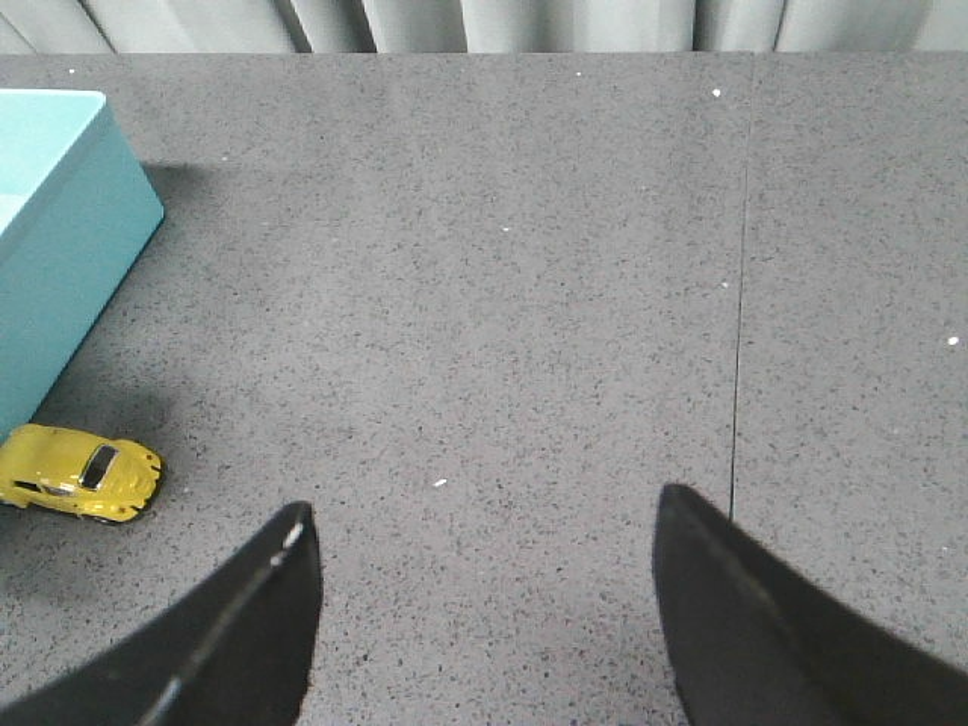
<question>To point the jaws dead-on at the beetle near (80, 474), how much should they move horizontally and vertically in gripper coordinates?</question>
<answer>left by 22.0 cm and down by 13.6 cm</answer>
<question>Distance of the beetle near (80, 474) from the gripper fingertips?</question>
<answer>approx. 36.4 cm</answer>
